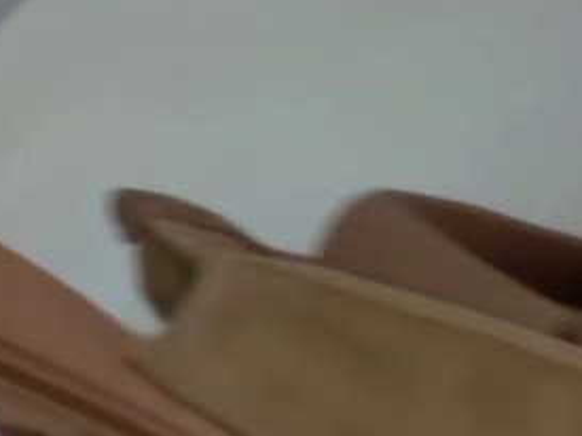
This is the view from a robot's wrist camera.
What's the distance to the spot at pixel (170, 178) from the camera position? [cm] ~61.7 centimetres
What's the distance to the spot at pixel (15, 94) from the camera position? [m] ~0.733 metres
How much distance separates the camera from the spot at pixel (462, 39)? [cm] ~56.7 centimetres
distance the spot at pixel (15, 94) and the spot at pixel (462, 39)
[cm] ~28.8 centimetres
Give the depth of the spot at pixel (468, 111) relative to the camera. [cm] ~53.9 centimetres
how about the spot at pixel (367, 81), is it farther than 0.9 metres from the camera no
